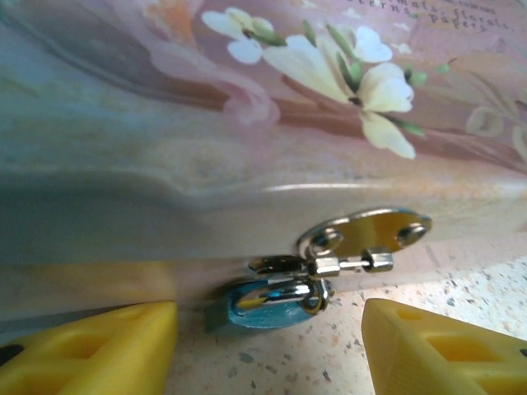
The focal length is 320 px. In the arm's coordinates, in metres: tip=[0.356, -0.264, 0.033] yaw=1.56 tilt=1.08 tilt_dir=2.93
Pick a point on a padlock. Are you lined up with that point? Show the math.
Padlock: pixel (268, 301)
Going straight down, the gripper lands at: (267, 314)
Error right in the image ≈ -0.001 m
Error up in the image ≈ 0.002 m
Image right, in the arm's axes = (cos(yaw), sin(yaw)) = (cos(1.56), sin(1.56)) = (0.011, 1.000)
Image up, in the arm's axes = (-sin(yaw), cos(yaw)) = (-1.000, 0.011)
Move = error right × image right + error up × image up = -0.001 × (0.011, 1.000) + 0.002 × (-1.000, 0.011) = (-0.002, -0.001) m
New position = tip + move = (0.356, -0.264) + (-0.002, -0.001) = (0.354, -0.265) m
Length of the move = √((-0.002)² + (-0.001)²) = 0.002 m
Lined up (within 0.02 m)? 0.002 < 0.02, so yes
